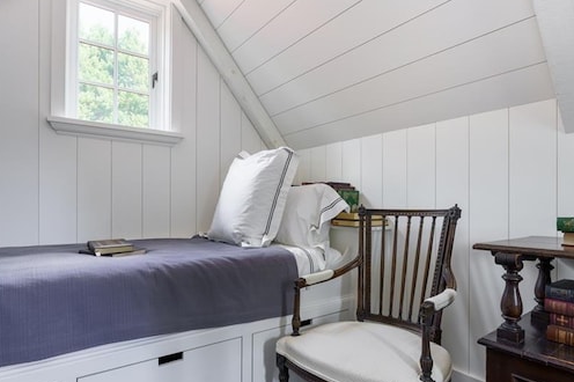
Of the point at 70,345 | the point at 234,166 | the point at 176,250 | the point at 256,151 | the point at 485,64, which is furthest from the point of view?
the point at 256,151

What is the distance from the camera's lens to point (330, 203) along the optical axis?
1.82 m

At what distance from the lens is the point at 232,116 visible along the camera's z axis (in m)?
2.51

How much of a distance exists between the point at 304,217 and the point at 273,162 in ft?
1.06

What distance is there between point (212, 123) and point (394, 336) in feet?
5.71

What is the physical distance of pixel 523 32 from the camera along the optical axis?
1.20m

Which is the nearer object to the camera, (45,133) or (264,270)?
(264,270)

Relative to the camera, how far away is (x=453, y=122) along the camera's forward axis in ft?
5.32

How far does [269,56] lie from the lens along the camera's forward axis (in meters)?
2.10

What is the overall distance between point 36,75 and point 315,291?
1.78 m

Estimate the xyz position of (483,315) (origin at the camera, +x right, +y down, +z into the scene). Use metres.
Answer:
(0.85, 0.54, 1.49)

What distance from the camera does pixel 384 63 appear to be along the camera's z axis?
5.35 feet

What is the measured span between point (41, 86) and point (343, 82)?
155 centimetres

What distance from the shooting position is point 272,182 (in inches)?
70.4

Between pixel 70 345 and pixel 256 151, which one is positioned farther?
pixel 256 151

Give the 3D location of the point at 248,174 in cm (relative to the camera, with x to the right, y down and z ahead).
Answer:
(-20, -9, 186)

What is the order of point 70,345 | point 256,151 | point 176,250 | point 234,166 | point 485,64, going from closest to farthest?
point 70,345, point 485,64, point 176,250, point 234,166, point 256,151

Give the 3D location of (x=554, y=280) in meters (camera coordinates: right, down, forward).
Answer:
(1.02, 0.34, 1.28)

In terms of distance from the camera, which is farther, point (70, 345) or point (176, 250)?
point (176, 250)

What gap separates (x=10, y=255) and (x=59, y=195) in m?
0.47

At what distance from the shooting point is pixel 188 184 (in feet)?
7.60

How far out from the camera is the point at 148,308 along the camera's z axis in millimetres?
1278

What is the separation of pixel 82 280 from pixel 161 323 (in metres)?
0.30
